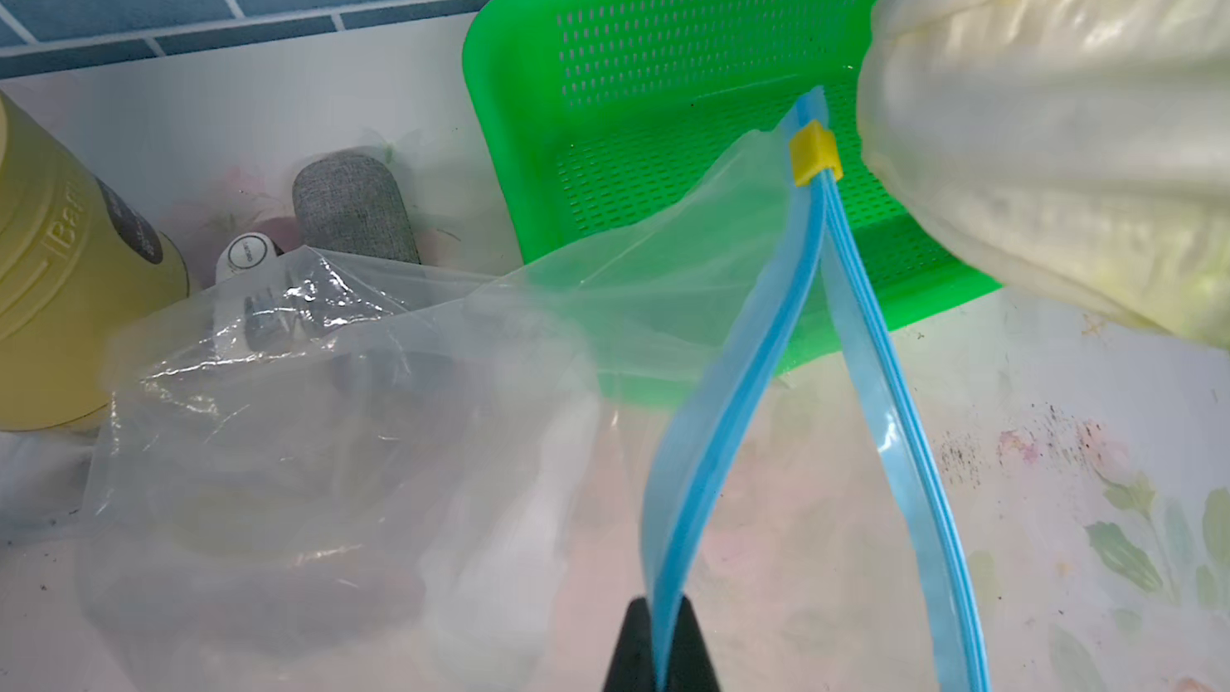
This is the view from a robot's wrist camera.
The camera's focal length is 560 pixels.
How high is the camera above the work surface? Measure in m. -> It's 0.346 m up.
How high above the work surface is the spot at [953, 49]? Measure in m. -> Its height is 0.267 m.
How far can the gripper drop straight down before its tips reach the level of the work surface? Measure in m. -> The drop is 0.239 m.
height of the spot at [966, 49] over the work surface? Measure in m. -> Its height is 0.268 m.
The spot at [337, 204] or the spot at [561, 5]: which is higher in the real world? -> It's the spot at [561, 5].
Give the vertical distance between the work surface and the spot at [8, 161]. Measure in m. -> It's 0.151 m up.
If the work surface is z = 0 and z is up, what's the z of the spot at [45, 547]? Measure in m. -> Its height is 0.000 m.
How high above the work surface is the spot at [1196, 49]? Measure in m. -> It's 0.286 m up.
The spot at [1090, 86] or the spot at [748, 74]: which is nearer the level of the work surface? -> The spot at [748, 74] is lower.
